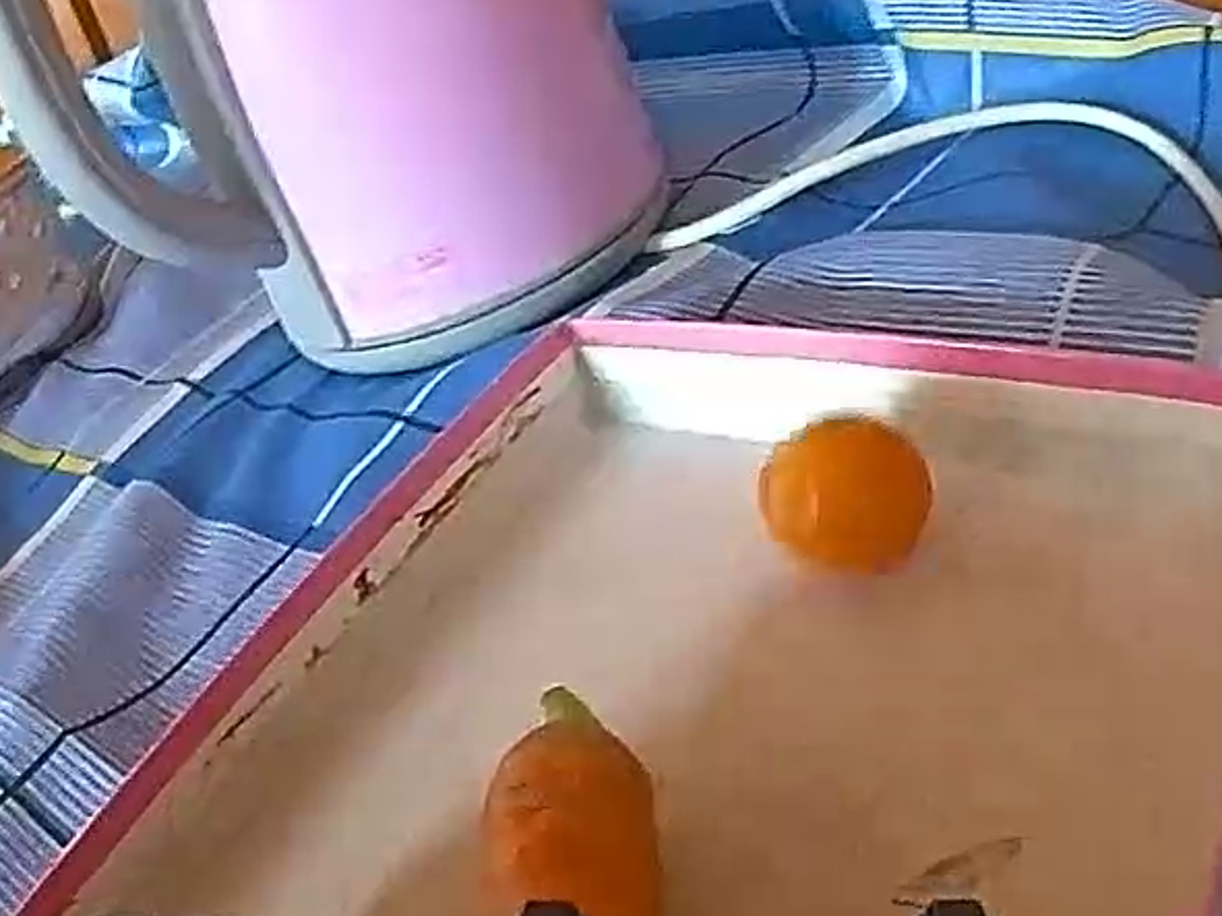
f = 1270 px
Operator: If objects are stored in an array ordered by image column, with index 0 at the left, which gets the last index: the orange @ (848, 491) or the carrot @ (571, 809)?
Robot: The orange.
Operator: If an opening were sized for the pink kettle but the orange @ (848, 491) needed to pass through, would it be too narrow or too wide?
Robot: Too wide.
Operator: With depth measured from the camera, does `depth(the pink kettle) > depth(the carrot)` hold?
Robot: Yes.
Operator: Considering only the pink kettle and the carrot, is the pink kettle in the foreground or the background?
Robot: The background.
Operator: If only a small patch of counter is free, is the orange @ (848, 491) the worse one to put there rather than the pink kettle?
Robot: No.
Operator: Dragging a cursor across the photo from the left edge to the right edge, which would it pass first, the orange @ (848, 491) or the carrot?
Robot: The carrot.
